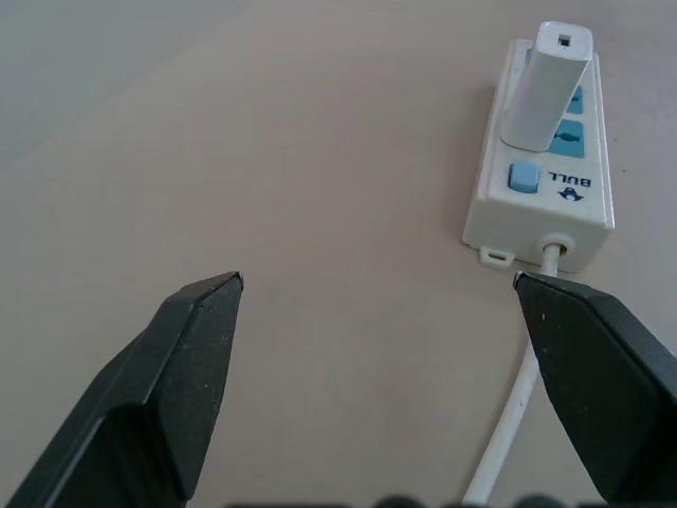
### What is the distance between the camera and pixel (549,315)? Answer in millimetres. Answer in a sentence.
The range from the camera to pixel (549,315) is 86 mm.

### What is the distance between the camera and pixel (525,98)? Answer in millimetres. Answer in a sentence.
The range from the camera to pixel (525,98) is 188 mm.

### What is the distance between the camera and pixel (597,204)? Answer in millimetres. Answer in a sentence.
The range from the camera to pixel (597,204) is 179 mm.

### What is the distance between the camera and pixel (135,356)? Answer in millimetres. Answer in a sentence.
The range from the camera to pixel (135,356) is 63 mm.

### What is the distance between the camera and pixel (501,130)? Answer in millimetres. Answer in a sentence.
The range from the camera to pixel (501,130) is 211 mm.

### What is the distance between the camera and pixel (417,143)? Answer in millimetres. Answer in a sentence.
The range from the camera to pixel (417,143) is 257 mm.

